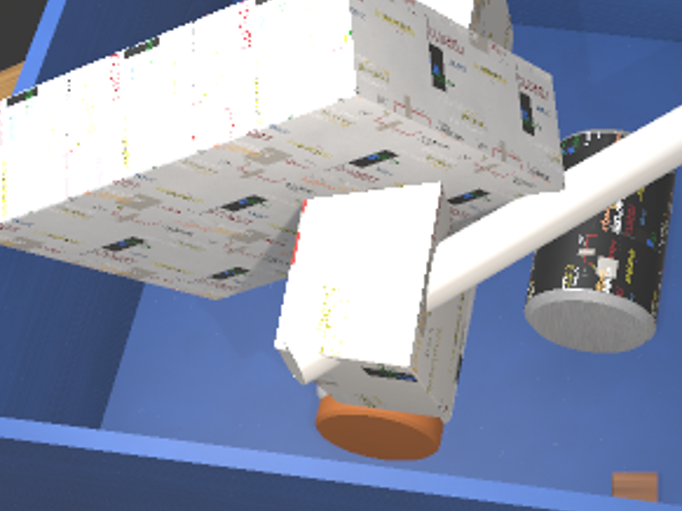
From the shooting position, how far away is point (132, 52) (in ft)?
2.353

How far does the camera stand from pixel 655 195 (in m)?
0.917

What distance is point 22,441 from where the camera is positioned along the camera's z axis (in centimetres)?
73.2

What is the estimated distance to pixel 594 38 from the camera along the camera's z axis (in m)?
1.046

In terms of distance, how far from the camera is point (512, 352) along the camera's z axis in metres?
0.952
